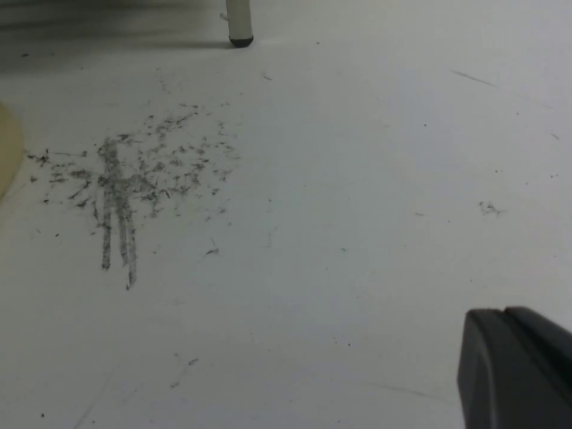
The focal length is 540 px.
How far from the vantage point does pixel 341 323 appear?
271 mm

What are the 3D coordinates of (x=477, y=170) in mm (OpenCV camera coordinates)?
(124, -29, 354)

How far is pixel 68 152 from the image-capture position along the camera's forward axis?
0.386 metres

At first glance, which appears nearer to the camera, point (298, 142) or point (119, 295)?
point (119, 295)

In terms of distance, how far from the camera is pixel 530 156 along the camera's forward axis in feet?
1.189

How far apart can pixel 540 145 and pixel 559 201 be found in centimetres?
5.7

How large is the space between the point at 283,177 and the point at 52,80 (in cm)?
24.5

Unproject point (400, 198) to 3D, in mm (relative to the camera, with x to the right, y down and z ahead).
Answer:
(71, -10, 337)

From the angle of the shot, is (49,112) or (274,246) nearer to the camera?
(274,246)

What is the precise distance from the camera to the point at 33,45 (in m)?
0.515

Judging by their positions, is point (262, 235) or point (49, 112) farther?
point (49, 112)

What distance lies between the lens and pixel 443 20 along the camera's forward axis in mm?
514

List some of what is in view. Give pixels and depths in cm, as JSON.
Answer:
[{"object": "rack leg", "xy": [239, 21], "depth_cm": 48.0}]

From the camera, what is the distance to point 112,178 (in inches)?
14.30

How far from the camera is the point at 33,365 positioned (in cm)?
25.9

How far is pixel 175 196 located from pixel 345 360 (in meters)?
0.158

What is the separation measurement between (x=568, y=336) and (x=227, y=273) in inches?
8.32

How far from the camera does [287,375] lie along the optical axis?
25.1 cm
